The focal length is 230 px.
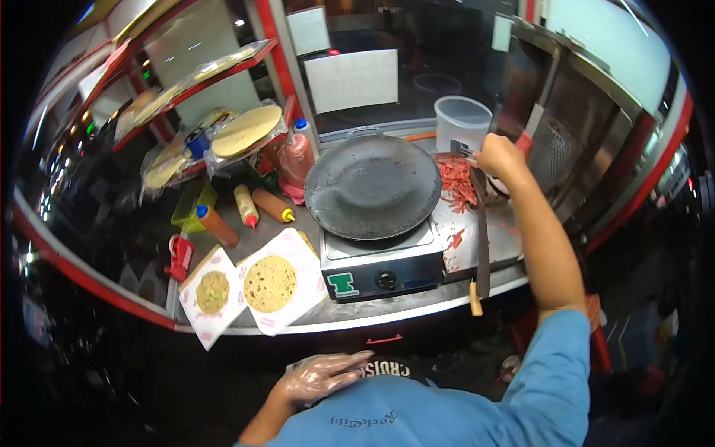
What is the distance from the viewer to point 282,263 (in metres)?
0.635

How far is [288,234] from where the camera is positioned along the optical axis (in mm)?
670

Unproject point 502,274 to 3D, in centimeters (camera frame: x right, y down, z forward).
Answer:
(39.3, 12.7, 55.8)

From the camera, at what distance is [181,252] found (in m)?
0.631

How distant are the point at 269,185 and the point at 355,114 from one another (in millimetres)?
539

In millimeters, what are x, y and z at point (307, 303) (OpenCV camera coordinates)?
(-148, 193, 568)

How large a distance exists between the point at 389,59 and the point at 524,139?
474 millimetres

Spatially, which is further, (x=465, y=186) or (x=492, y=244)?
(x=465, y=186)

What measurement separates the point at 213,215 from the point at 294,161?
297 mm

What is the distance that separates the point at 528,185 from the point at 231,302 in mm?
767

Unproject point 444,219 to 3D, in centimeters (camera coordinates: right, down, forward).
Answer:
(22.2, -2.8, 61.0)

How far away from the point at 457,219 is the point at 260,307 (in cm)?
60.1

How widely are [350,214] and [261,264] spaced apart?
0.332m

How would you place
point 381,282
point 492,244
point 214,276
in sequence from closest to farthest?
point 381,282
point 492,244
point 214,276

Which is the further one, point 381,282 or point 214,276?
point 214,276

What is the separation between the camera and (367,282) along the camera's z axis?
514 mm

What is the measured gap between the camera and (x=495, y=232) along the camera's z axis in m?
0.575

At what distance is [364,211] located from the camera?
51.7cm

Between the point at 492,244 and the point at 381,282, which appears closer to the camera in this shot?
the point at 381,282

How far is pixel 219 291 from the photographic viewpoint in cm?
59.4

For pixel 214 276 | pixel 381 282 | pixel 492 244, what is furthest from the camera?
pixel 214 276

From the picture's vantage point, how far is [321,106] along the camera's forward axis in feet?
2.312

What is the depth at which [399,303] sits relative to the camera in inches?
21.49
